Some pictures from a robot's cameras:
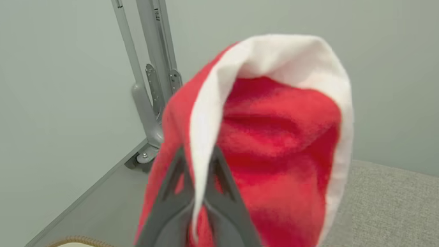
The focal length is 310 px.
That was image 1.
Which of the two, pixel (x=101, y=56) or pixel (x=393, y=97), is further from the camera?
pixel (x=101, y=56)

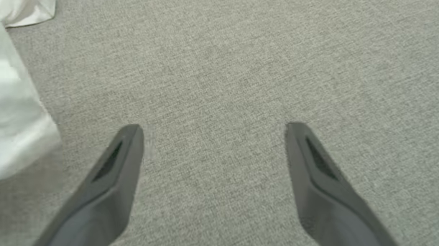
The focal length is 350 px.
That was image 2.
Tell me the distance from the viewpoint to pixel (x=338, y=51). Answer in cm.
21.2 centimetres

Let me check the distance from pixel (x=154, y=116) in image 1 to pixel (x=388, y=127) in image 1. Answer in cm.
56.8 centimetres

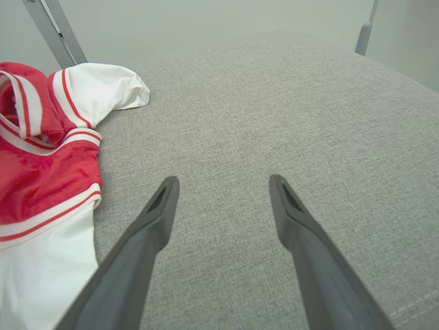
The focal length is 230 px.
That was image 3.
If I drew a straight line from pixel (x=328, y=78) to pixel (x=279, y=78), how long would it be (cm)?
5.9 centimetres

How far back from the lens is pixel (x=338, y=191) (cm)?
17.1 centimetres

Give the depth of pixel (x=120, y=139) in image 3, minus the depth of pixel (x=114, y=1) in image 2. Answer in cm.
-3.7 centimetres

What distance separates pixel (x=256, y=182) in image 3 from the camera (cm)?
17.9 centimetres

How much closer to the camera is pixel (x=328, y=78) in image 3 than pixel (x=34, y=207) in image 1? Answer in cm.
35.7 centimetres

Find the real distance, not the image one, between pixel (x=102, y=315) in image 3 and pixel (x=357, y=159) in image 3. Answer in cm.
20.1 centimetres

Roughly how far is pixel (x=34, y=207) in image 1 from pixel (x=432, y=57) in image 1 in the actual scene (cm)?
80.0 centimetres

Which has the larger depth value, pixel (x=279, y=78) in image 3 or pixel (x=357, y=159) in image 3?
pixel (x=279, y=78) in image 3

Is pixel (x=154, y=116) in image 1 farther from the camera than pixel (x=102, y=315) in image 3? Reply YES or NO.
YES

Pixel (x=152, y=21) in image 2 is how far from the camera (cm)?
23.8 centimetres

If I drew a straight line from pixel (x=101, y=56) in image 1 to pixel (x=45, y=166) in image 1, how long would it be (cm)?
28.1 centimetres

